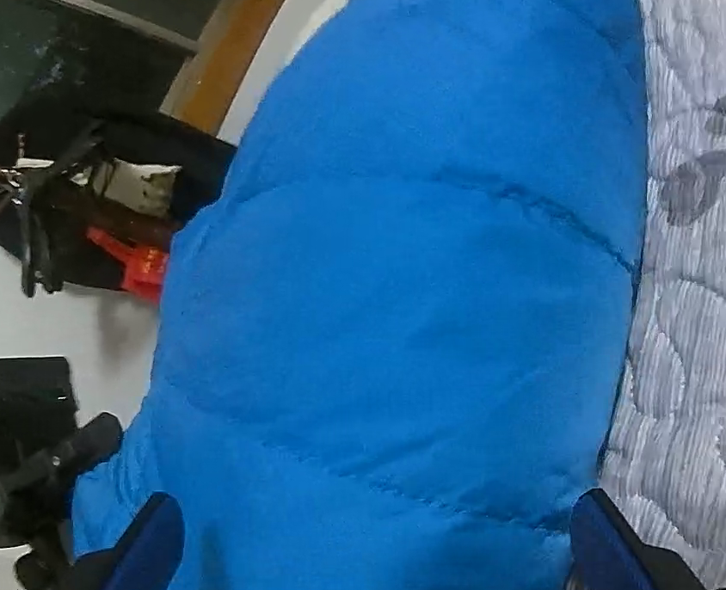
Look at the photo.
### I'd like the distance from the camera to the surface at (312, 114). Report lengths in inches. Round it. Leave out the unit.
6

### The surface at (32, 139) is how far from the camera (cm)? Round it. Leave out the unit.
119

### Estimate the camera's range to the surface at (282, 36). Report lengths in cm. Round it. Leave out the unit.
182

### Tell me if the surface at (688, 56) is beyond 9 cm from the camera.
Yes

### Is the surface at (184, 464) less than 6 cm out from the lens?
No

